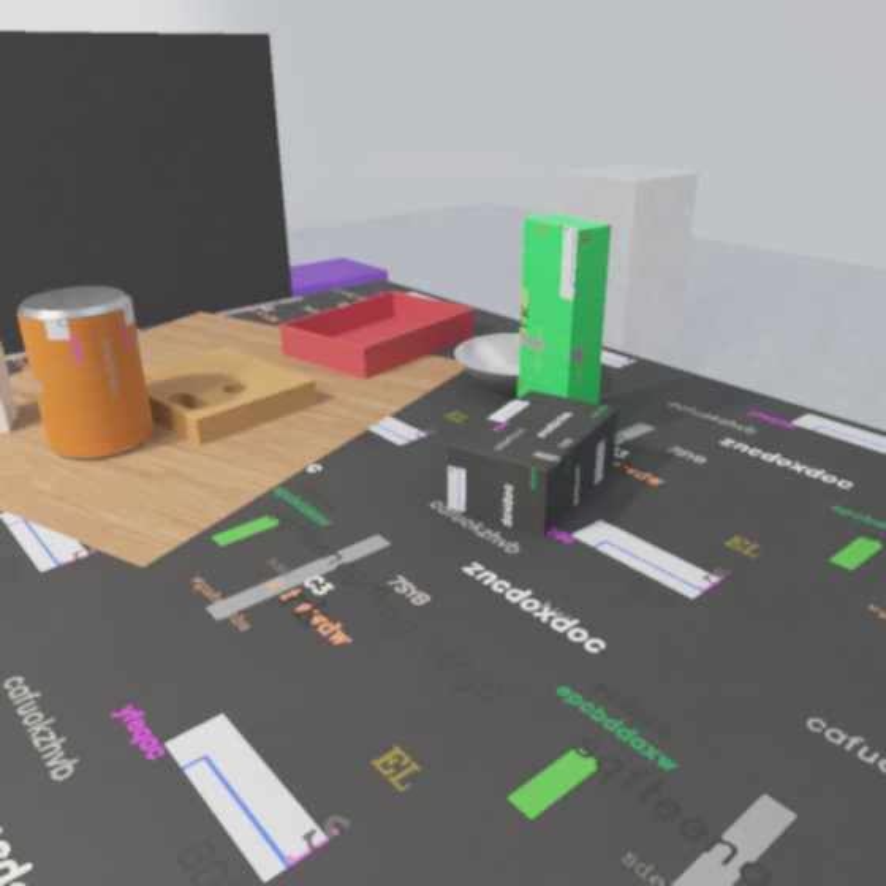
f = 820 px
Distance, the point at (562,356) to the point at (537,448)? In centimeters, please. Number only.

11

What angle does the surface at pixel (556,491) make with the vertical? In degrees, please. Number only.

0

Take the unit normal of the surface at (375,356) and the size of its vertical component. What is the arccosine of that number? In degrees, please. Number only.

90

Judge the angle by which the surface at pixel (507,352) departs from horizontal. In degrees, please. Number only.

45

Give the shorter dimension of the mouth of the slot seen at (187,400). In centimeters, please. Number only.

2

